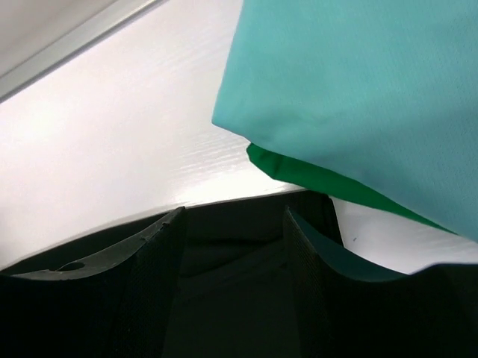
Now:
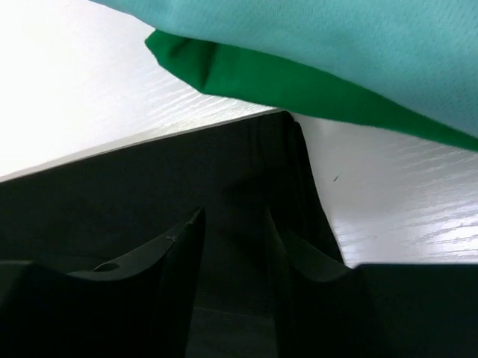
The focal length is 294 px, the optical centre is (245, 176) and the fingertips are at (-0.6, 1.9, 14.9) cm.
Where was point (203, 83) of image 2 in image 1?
[275, 174]
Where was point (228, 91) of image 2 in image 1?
[290, 180]
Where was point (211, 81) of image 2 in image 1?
[280, 173]
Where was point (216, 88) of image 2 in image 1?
[283, 178]
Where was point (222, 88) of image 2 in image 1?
[286, 178]
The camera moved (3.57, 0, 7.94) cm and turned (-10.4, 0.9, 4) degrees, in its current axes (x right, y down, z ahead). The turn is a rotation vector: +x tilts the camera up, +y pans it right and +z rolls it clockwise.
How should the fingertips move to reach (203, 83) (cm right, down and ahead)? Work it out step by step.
Same point in image 1: (275, 174)
Lens distortion: small
Without the rotation = (275, 174) rotated by (10.4, -0.9, -4) degrees = (269, 118)
Parallax in x = 269 − 203 = 66 px
Pixels from centre = 269 − 245 = 24 px
Depth = (focal length × move right − pixels from centre × move ahead) ÷ parallax = (294 × 3.57 − 24 × 7.94) ÷ 66 = (1049.58 − 190.56) ÷ 66 = 859.02 ÷ 66 = 13.0 cm
Right of the camera = (x − centre x) × depth ÷ focal length = (203 − 245) × 13.0 ÷ 294 = -1.9 cm
Down from the camera = (y − centre y) × depth ÷ focal length = (83 − 176) × 13.0 ÷ 294 = -4.1 cm
From the fingertips = (right, down, depth) − fingertips = (-1.9, -4.1, 13.0) − (-0.6, 1.9, 14.9) = (-1.3, -6.0, -1.9) cm
If I closed now, would that point be between the fingertips? no
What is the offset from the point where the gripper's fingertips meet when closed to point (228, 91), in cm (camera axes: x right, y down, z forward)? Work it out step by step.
Same point in image 1: (290, 180)
Lens distortion: small
Without the rotation = (290, 180) rotated by (10.4, -0.9, -4) degrees = (284, 123)
Parallax in x = 284 − 228 = 56 px
Pixels from centre = 284 − 245 = 39 px
Depth = (focal length × move right − pixels from centre × move ahead) ÷ parallax = (294 × 3.57 − 39 × 7.94) ÷ 56 = (1049.58 − 309.66) ÷ 56 = 739.92 ÷ 56 = 13.2 cm
Right of the camera = (x − centre x) × depth ÷ focal length = (228 − 245) × 13.2 ÷ 294 = -0.8 cm
Down from the camera = (y − centre y) × depth ÷ focal length = (91 − 176) × 13.2 ÷ 294 = -3.8 cm
From the fingertips = (right, down, depth) − fingertips = (-0.8, -3.8, 13.2) − (-0.6, 1.9, 14.9) = (-0.2, -5.7, -1.7) cm
If I closed now, would that point be between the fingertips? no
